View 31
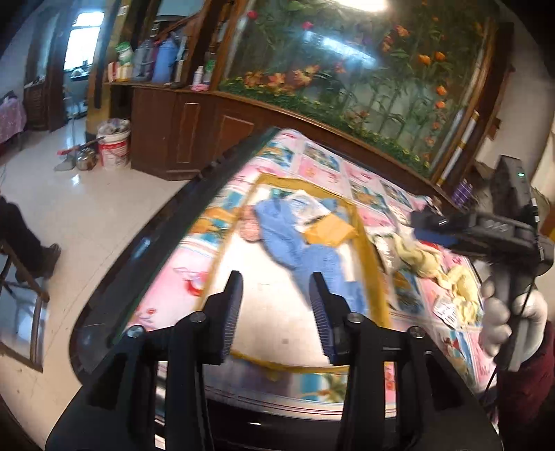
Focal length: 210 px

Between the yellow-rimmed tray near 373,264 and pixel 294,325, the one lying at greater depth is the yellow-rimmed tray near 373,264.
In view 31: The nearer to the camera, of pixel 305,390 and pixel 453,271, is pixel 305,390.
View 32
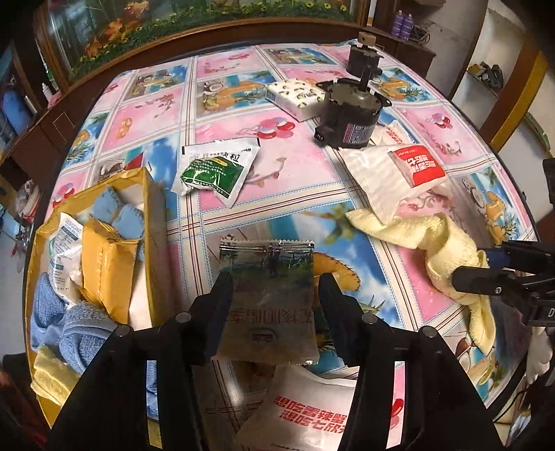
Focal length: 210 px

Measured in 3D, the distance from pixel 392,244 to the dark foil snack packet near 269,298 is 11.2 cm.
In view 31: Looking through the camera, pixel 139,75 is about 103.6 cm away.
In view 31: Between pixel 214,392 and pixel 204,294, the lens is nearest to pixel 214,392.
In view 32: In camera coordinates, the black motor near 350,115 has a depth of 16.2 cm.
